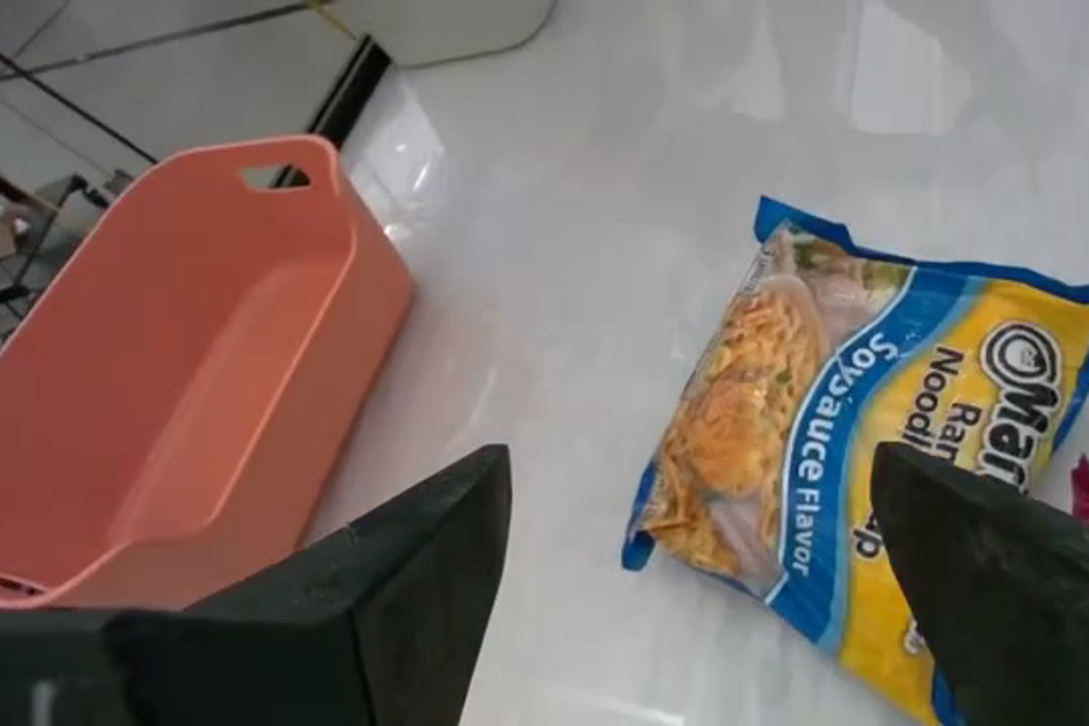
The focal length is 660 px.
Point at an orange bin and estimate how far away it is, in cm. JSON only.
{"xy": [180, 374], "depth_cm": 33.1}
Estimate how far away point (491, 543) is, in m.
0.094
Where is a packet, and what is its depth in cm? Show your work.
Position in the image: (876, 349)
Edges: (785, 618), (939, 263)
Apparent size = sqrt((939 - 785)^2 + (618 - 263)^2) = 387 px
Physical size ≈ 11.9 cm
Depth = focal length * physical size / apparent size = 660 * 11.9 / 387 = 20.3 cm
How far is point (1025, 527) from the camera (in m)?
0.074
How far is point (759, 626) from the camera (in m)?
0.197
